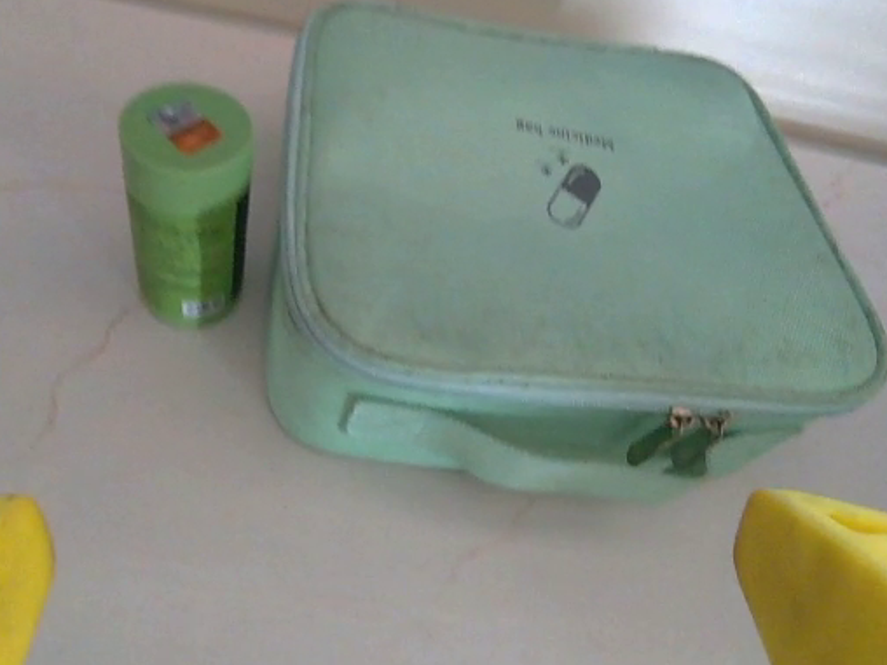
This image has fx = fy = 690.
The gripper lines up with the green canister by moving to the left.
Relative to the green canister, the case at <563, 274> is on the right in the image.
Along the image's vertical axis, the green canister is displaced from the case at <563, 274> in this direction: up.
